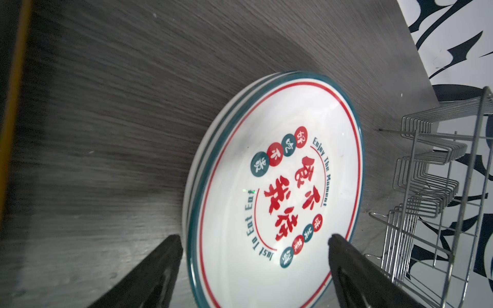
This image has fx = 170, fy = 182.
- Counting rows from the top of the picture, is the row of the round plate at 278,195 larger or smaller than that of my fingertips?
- Smaller.
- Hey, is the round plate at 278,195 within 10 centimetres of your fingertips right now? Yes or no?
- Yes.
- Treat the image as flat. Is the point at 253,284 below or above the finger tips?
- Below.
